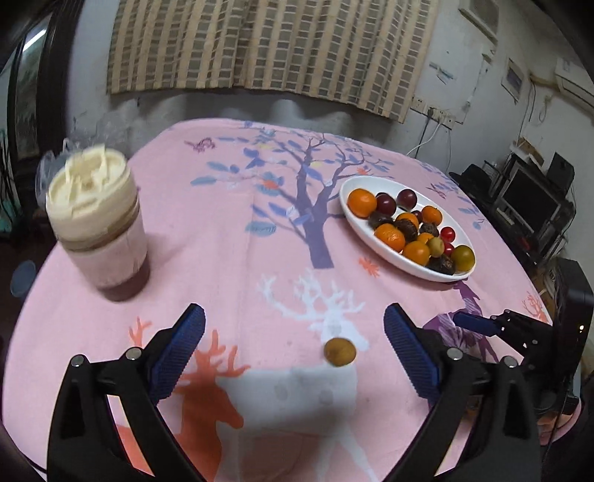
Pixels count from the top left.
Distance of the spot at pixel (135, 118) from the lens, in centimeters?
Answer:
79.2 centimeters.
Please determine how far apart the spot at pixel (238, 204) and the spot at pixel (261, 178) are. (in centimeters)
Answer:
8.6 centimeters.
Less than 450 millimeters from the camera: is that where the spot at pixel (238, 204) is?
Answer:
Yep.
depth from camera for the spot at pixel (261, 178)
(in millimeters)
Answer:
365 millimeters.
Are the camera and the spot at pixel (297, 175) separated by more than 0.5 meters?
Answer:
Nope.
